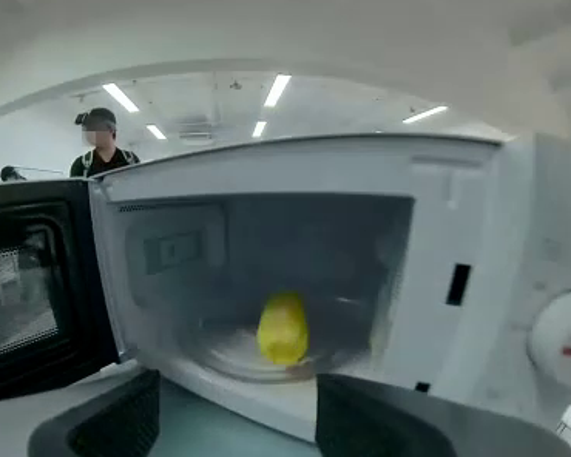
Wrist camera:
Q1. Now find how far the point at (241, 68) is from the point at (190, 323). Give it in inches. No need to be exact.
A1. 86 inches

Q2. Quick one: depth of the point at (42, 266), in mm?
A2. 159 millimeters

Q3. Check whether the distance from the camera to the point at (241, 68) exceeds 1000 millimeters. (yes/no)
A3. yes

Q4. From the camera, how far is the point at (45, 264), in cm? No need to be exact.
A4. 16 centimeters

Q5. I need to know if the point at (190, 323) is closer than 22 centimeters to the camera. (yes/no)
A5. no

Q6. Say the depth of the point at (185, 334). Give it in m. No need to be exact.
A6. 0.26 meters

